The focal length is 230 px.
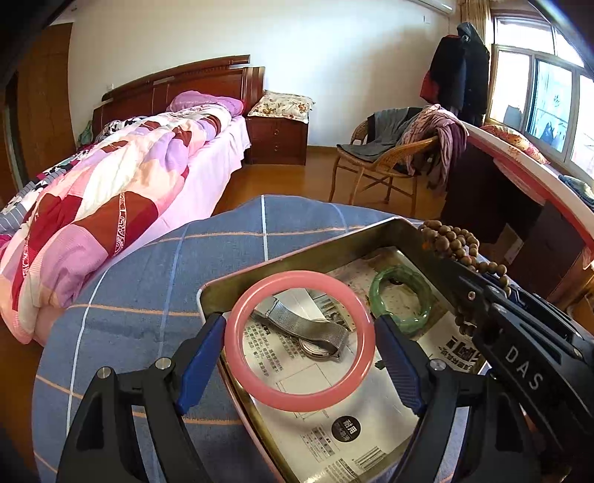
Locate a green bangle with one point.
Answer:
(401, 293)

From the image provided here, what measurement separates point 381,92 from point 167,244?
240.3 cm

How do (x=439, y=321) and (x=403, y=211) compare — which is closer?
(x=439, y=321)

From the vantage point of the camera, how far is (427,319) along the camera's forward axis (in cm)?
17.1

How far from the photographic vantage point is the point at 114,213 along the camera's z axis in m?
0.38

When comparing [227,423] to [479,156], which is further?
[479,156]

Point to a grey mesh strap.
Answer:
[304, 326]

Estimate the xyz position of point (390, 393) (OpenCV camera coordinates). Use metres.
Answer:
(0.063, 0.095, 0.128)

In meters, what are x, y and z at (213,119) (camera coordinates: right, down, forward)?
(-0.509, -0.809, 1.107)

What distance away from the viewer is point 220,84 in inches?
58.56

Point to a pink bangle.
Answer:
[260, 386]

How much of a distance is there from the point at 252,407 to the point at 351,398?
64 mm

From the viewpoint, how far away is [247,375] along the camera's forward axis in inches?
3.73

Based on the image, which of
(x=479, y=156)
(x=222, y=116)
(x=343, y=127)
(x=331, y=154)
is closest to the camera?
(x=479, y=156)

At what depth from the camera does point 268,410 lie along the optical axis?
0.389ft

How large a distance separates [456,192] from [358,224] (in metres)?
1.43

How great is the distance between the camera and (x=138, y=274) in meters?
0.18

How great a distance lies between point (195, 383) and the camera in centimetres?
7.0

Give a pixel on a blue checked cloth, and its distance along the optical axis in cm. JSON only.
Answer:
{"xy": [149, 267], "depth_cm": 18.9}

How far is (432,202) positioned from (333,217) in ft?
5.74

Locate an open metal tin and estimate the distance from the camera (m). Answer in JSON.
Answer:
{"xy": [237, 282], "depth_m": 0.154}

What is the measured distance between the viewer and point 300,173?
5.969 ft
